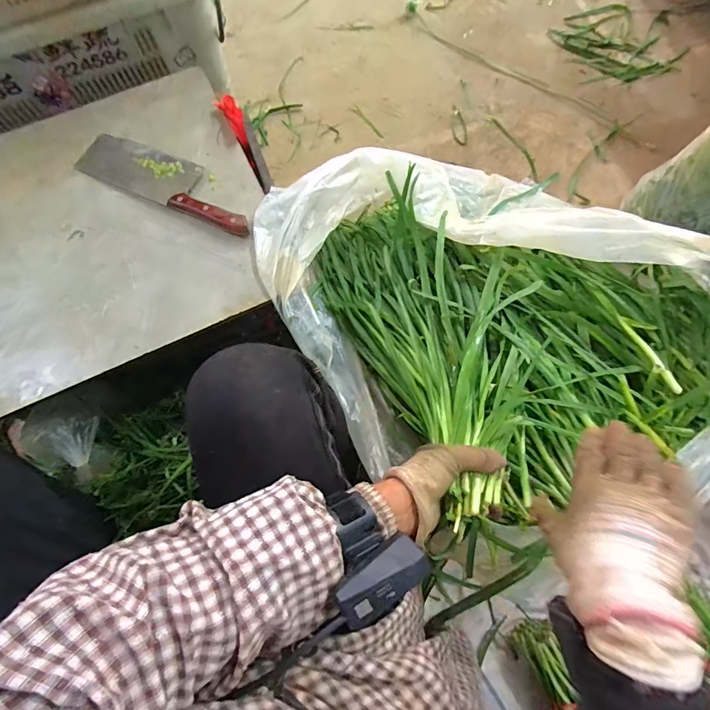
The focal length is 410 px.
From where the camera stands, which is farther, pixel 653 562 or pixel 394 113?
pixel 394 113

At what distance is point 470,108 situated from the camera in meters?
1.007

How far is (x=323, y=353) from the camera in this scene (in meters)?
0.500

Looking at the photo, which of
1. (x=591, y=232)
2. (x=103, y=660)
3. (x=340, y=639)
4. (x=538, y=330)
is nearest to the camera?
(x=103, y=660)

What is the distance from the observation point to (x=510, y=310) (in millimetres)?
517

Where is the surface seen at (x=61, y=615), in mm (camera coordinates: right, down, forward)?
(-154, 137, 213)

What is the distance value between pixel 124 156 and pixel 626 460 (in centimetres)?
71.1

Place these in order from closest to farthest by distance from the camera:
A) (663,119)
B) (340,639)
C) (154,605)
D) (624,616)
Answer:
1. (154,605)
2. (624,616)
3. (340,639)
4. (663,119)

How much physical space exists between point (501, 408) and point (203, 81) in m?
0.635

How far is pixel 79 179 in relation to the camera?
58.4 cm

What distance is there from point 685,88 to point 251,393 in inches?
52.69

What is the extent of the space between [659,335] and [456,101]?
31.79 inches

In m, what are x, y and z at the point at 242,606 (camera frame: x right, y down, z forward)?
(-0.069, 0.155, 0.251)

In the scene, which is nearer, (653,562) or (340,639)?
(653,562)

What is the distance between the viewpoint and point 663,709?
25.2cm

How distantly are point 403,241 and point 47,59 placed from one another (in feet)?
2.066

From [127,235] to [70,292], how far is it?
106 mm

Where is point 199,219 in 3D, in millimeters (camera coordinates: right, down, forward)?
(-210, -183, 551)

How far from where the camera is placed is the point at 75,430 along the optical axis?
576 mm

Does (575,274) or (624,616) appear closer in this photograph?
(624,616)

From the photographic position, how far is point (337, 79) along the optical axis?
103.6 centimetres

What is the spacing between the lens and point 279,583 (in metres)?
0.271

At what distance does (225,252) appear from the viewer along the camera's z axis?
1.794 ft
